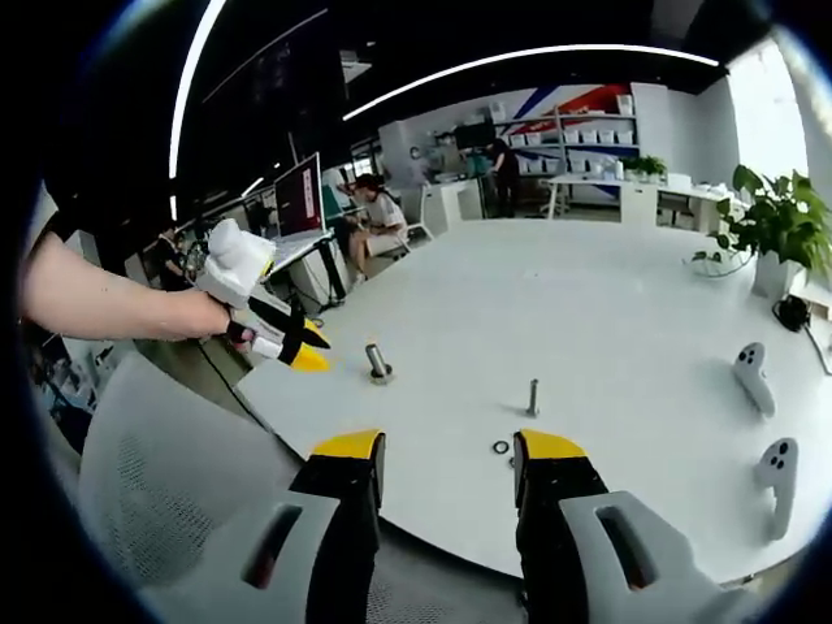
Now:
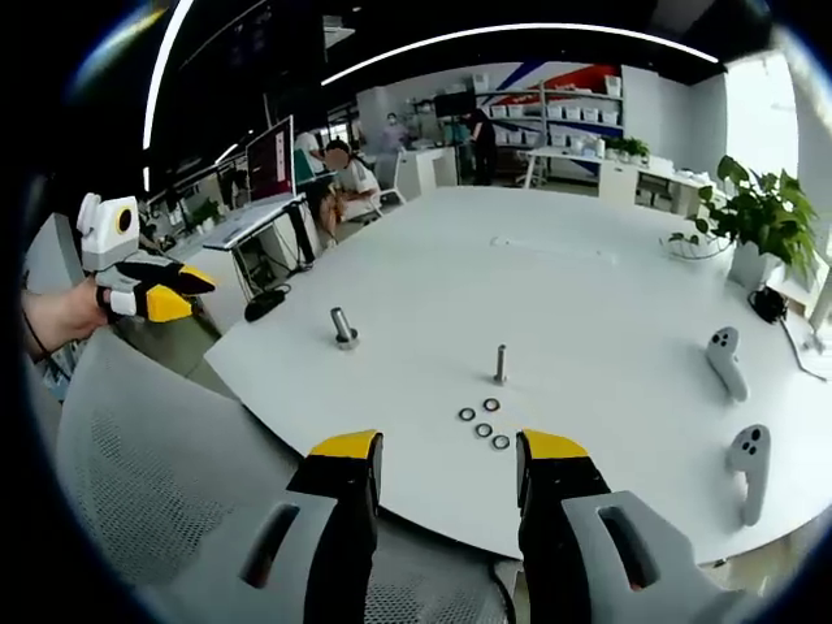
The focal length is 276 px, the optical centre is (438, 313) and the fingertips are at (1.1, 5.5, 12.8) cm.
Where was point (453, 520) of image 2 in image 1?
[479, 547]
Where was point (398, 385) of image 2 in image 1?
[432, 419]
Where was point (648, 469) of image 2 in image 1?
[672, 491]
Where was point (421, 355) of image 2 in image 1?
[455, 390]
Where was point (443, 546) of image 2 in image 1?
[471, 573]
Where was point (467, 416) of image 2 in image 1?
[501, 449]
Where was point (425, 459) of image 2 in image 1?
[457, 491]
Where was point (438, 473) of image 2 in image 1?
[469, 504]
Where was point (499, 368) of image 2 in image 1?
[532, 401]
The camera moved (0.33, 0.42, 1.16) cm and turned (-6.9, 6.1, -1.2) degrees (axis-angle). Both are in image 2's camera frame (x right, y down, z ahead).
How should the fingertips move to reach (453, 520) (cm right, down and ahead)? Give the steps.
In image 1: (479, 547)
Lens distortion: too large to triangulate
Depth by eye ≈ 19.7 cm
Right of the camera ≈ 1.3 cm
Down from the camera ≈ 18.8 cm
From the fingertips = (right, down, depth) − fingertips = (1.3, 18.8, 19.7) − (1.1, 5.5, 12.8) = (0.2, 13.3, 6.9) cm
Between the fingers? no
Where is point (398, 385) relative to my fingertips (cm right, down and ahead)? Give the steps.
In image 1: (432, 419)
Lens distortion: small
Without the rotation = (432, 419) rotated by (6.9, -6.1, 1.2) degrees = (401, 383)
Parallax in x = 401 − 398 = 3 px, too small to triangulate
Depth by eye ≈ 33.7 cm
Right of the camera ≈ -5.0 cm
Down from the camera ≈ 9.1 cm
From the fingertips = (right, down, depth) − fingertips = (-5.0, 9.1, 33.7) − (1.1, 5.5, 12.8) = (-6.1, 3.6, 20.9) cm
Between the fingers? no
